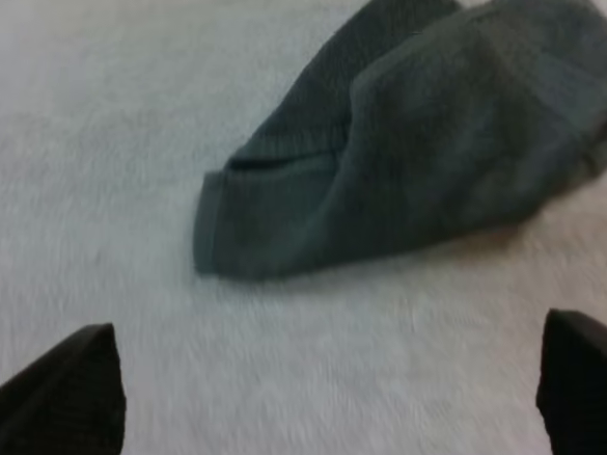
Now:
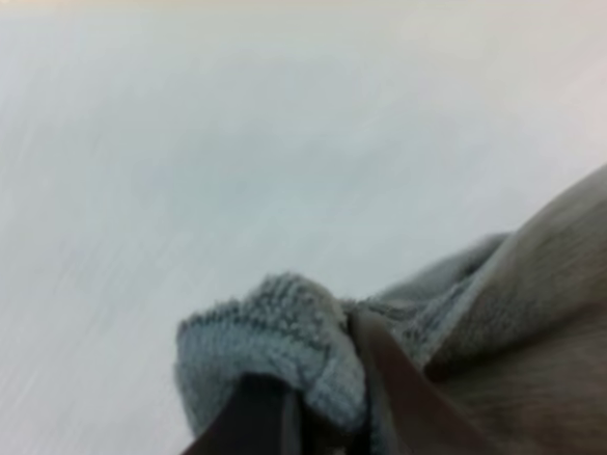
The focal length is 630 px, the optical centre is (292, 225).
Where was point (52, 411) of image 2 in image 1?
out of view
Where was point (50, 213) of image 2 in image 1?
out of view
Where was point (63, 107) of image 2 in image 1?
out of view
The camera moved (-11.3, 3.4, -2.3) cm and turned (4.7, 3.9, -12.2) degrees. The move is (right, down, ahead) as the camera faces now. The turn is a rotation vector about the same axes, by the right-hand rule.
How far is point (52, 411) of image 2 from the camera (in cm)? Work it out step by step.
Same point in image 1: out of view, so can't triangulate
Depth ≈ 39.1 cm
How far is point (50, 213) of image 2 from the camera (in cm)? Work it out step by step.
Same point in image 1: out of view, so can't triangulate
Depth ≈ 45.8 cm
